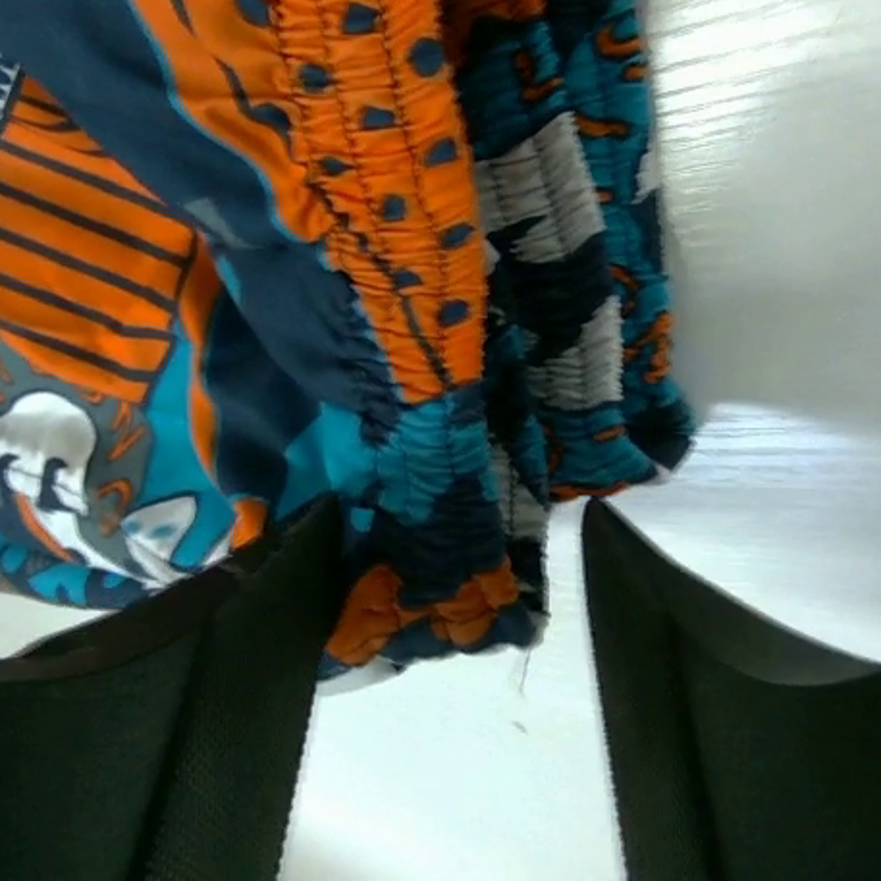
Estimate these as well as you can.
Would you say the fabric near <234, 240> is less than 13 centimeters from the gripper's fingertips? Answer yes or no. Yes.
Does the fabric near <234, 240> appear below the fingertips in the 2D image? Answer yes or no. No.
